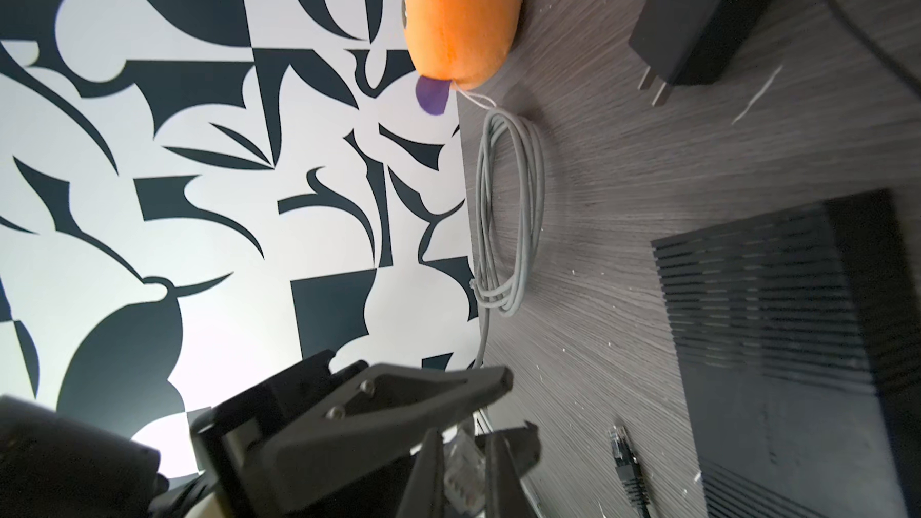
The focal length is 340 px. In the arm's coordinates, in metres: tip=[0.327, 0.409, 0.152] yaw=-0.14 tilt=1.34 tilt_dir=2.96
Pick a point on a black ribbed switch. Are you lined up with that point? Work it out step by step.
Black ribbed switch: pixel (800, 341)
Where the gripper would land if lowered vertically: (763, 378)
Gap right in the image ~ 0.005 m
Gap up in the image ~ 0.018 m
Image right, in the arm's axes = (cos(yaw), sin(yaw)) = (cos(-0.14), sin(-0.14)) = (0.990, -0.140)
Image up, in the arm's axes = (-sin(yaw), cos(yaw)) = (0.140, 0.990)
Move = gap right * image right + gap up * image up = 0.005 * (0.990, -0.140) + 0.018 * (0.140, 0.990) = (0.007, 0.017) m
Target = tip + move = (0.327, 0.409) + (0.007, 0.017) = (0.334, 0.426) m
Distance to move = sqrt(0.007**2 + 0.017**2) = 0.018 m
Lined up (within 0.02 m)? 0.018 < 0.02, so yes
